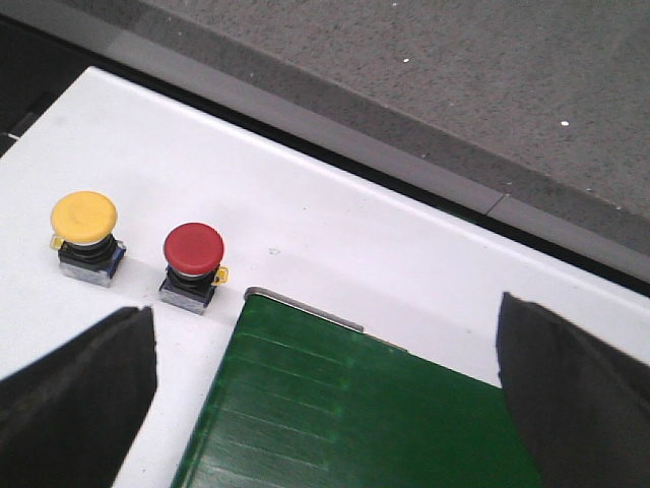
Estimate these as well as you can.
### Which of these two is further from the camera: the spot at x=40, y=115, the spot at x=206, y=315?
spot at x=40, y=115

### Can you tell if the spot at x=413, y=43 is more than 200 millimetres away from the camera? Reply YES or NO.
YES

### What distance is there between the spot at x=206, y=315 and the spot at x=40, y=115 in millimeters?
253

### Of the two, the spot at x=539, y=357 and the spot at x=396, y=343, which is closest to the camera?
spot at x=539, y=357

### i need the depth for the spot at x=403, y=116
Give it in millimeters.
419

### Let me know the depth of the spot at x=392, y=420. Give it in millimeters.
305

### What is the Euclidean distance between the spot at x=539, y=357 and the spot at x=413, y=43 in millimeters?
432

